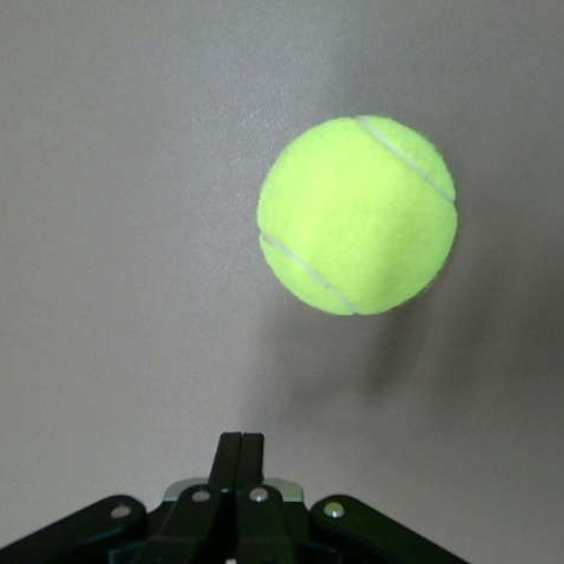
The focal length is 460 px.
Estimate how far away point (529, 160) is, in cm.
16.1
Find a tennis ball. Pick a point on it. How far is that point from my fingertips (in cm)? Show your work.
Where the fingertips would meet: at (240, 459), depth ≈ 16.4 cm
Tennis ball: at (357, 212), depth ≈ 12.3 cm
Ahead = object depth - fingertip depth = 12.3 - 16.4 = -4.1 cm
Right of the fingertips ≈ 3.4 cm
Down from the fingertips ≈ -8.2 cm
Distance = sqrt(ahead^2 + right^2 + down^2) = sqrt((-4.1)^2 + 3.4^2 + (-8.2)^2) = 9.8 cm
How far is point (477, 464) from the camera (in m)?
0.185
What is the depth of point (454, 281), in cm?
17.3
